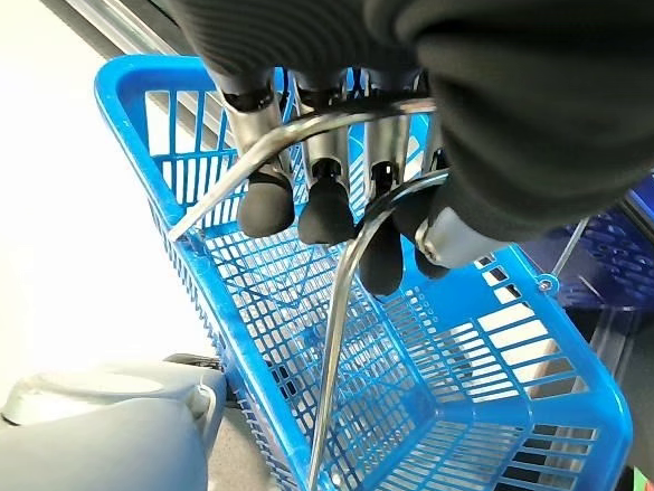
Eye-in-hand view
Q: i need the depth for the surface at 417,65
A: 9.8 cm
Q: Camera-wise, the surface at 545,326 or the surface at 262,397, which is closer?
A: The surface at 262,397
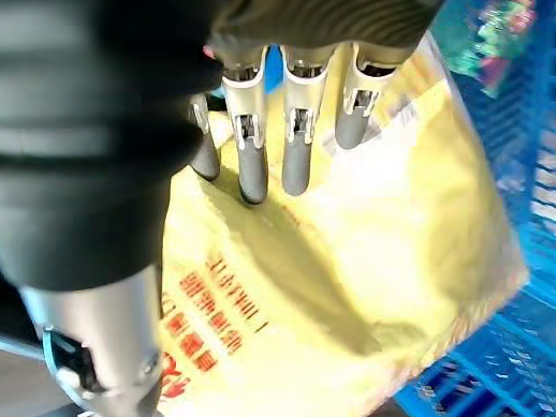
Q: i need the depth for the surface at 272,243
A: 16.4 cm
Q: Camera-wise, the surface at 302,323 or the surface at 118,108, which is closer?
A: The surface at 118,108
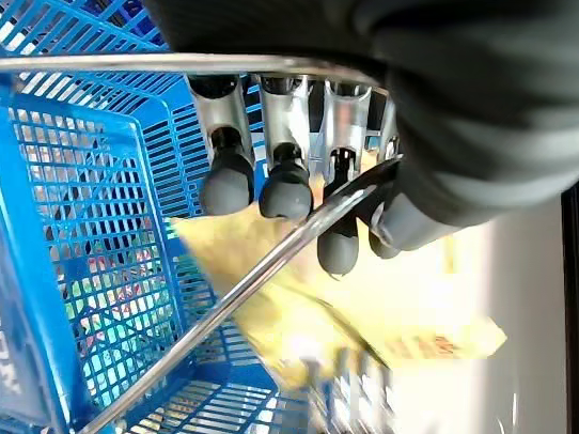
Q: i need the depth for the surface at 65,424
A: 16.8 cm
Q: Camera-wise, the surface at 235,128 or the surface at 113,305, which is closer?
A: The surface at 235,128
